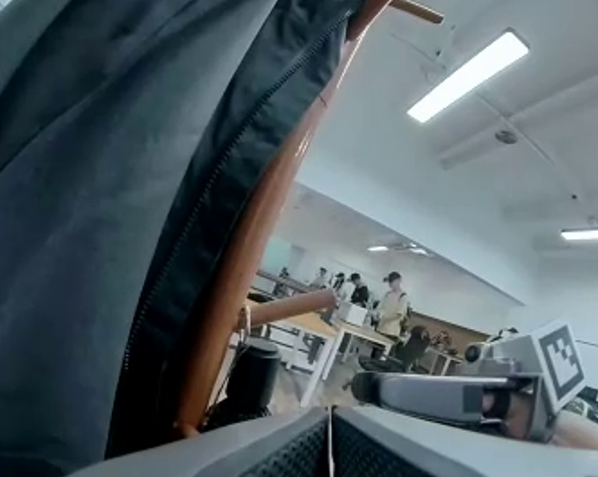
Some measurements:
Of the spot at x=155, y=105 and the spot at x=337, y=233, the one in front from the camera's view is the spot at x=155, y=105.
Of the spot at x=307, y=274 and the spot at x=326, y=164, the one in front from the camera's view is the spot at x=326, y=164.
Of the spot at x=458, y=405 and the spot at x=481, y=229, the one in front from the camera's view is the spot at x=458, y=405.
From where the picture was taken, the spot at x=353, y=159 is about 3.38 m away.
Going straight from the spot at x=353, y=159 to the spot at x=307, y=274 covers 1.98 m.
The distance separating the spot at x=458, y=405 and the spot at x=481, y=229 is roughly 4.45 m.
